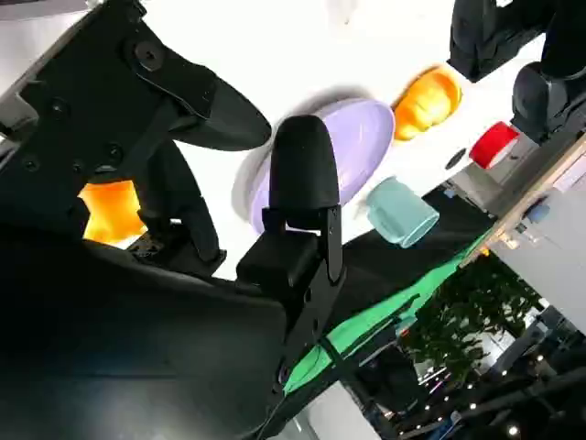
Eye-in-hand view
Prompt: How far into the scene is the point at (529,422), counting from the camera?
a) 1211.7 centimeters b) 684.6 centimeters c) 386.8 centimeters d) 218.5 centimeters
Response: c

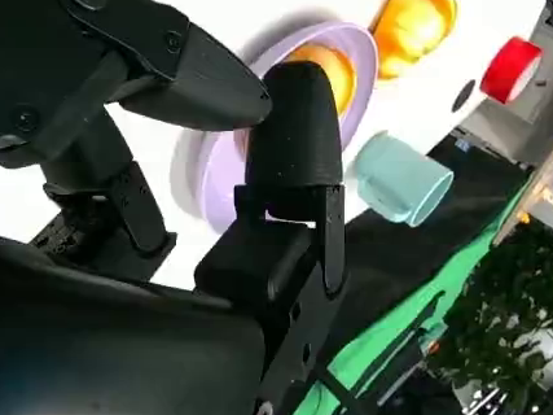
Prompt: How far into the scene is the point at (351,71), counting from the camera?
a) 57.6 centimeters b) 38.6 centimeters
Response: b

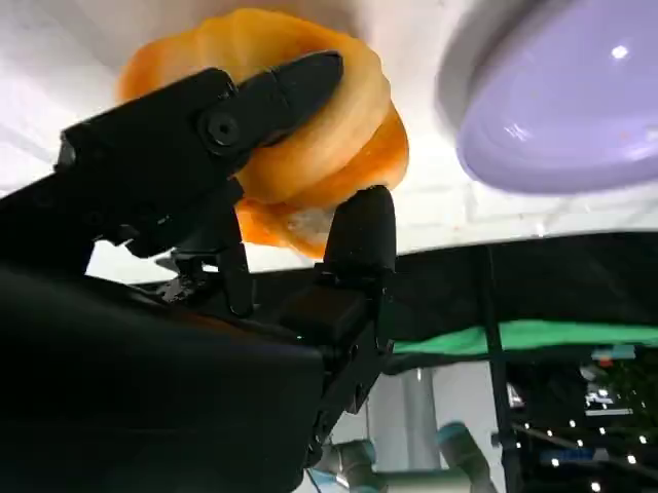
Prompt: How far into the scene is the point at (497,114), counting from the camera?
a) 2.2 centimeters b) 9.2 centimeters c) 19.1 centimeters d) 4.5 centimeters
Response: c

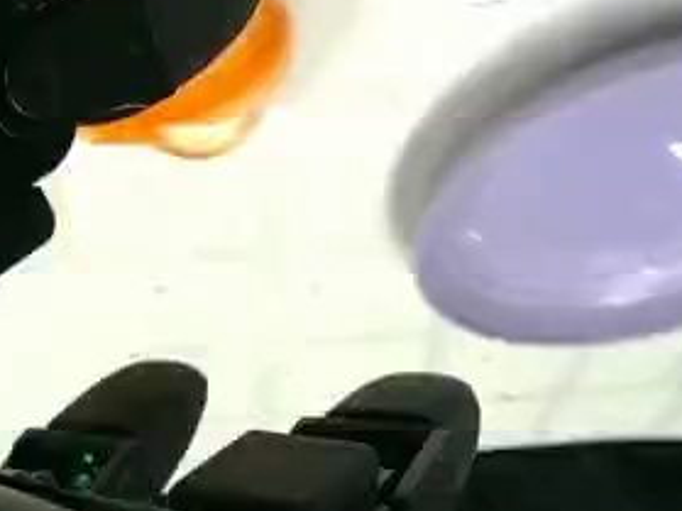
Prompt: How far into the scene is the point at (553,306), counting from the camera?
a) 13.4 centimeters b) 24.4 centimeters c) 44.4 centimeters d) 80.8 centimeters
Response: c

